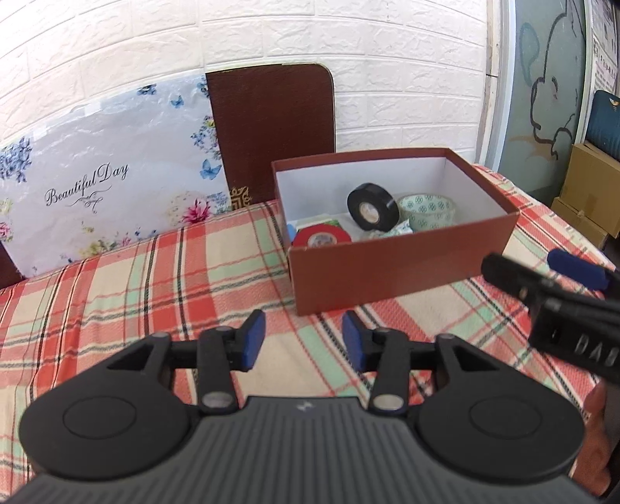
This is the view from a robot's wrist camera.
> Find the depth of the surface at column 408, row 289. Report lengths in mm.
The depth is 314 mm.
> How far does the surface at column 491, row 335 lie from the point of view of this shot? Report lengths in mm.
Depth: 260 mm.
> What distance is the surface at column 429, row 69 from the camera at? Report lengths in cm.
The surface at column 429, row 69 sits about 48.2 cm away.
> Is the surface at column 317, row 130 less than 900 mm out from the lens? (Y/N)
Y
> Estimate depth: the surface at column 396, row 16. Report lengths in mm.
Looks like 394 mm.
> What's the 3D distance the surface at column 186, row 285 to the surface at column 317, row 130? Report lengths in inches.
Best guess: 12.8 in.
